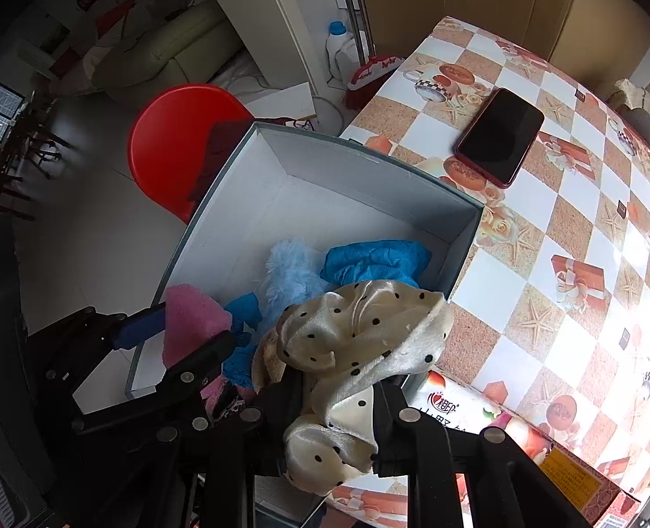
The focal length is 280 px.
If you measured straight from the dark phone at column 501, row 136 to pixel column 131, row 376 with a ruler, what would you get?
Best guess: 47.5 centimeters.
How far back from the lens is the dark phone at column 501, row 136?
That's 26.0 centimeters.
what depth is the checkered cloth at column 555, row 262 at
It's 23.0 centimeters away.
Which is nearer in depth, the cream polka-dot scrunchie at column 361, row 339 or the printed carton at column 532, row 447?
The cream polka-dot scrunchie, it seems.
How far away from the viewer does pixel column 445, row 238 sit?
Somewhere near 25.3 centimeters.
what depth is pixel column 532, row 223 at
Maybe 24.4 centimeters.
